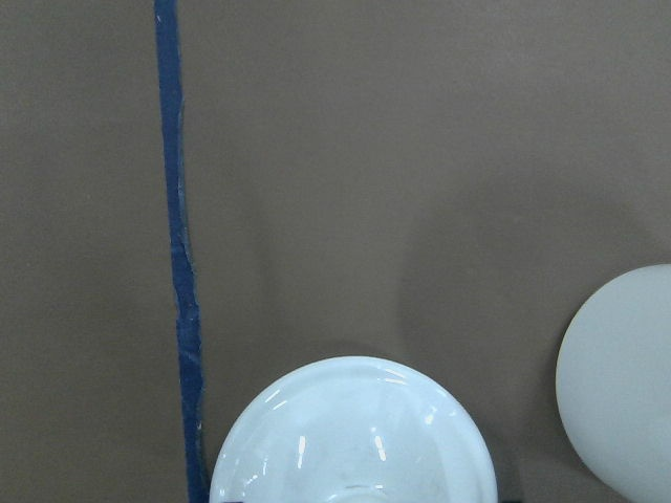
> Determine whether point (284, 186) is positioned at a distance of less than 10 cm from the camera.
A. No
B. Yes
A.
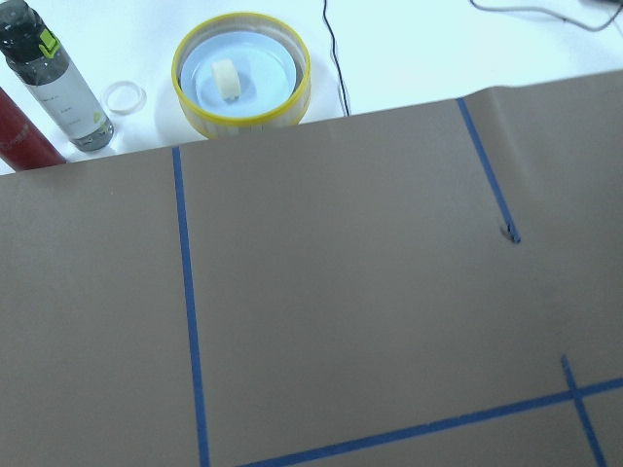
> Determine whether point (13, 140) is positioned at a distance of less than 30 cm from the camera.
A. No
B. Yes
A.
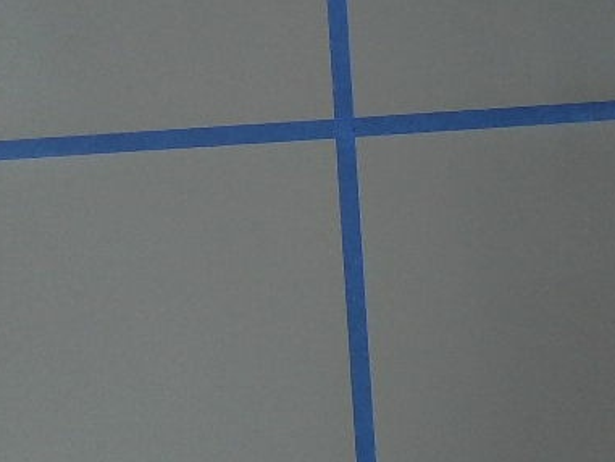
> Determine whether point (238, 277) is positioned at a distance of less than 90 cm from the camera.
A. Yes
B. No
A.
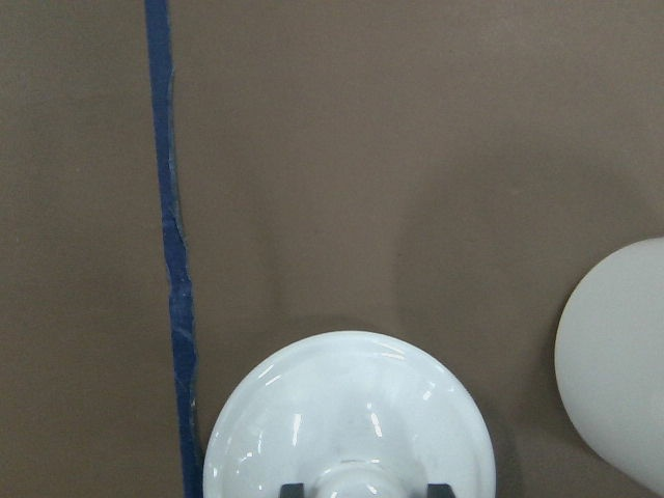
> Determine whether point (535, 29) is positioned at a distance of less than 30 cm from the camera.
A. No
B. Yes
B.
